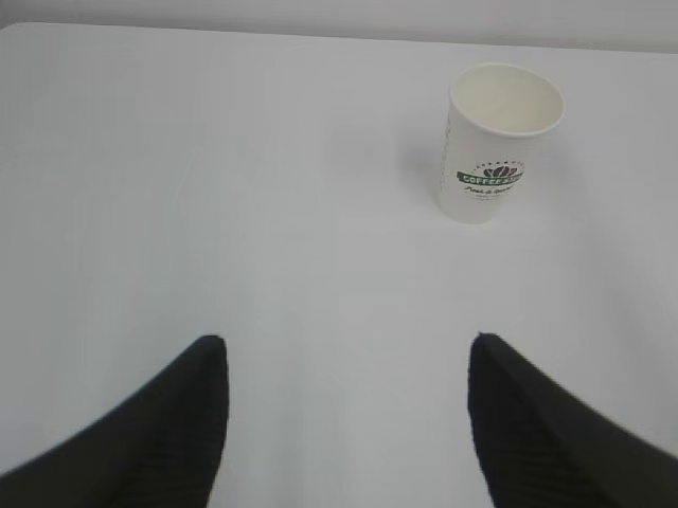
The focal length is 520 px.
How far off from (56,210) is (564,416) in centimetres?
46.6

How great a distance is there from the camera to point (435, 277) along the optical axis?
43.3cm

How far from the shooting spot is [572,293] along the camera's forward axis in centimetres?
43.1

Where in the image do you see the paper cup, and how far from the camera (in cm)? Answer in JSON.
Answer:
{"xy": [497, 143], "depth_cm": 38.0}

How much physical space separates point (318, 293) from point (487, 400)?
1.036 ft

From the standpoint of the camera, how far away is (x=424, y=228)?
46.7 cm

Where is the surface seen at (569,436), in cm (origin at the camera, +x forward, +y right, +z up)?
(7.6, 3.3, -2.9)

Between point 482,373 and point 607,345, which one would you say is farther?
point 607,345

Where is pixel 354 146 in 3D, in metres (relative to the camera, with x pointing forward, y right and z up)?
(0.527, 0.015, 0.092)

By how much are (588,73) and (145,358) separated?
579 millimetres

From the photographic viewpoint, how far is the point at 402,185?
0.497 metres

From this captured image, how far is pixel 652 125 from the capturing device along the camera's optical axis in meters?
0.575

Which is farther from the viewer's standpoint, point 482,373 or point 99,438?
point 482,373

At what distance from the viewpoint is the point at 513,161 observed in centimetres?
39.8

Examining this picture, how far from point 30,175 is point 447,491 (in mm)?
433

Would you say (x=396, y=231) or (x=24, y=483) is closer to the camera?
(x=24, y=483)

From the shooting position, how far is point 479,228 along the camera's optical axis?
18.52 inches

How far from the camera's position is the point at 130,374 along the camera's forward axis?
36.5 centimetres
